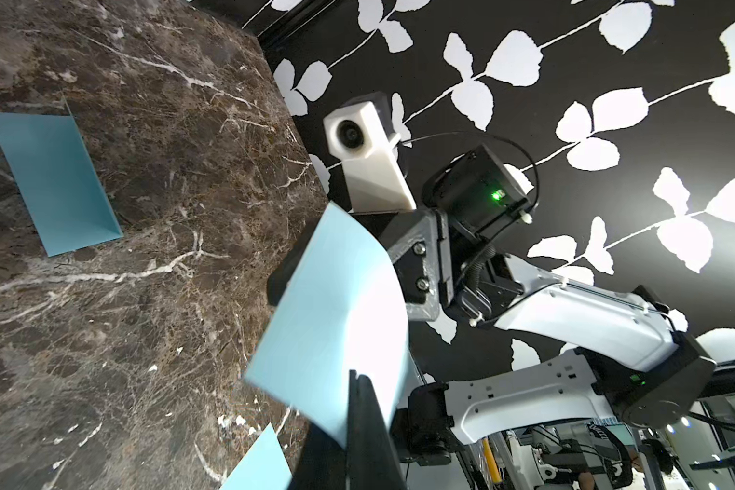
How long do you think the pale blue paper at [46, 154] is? 11.7 cm
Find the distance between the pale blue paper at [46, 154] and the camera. 28.1 cm
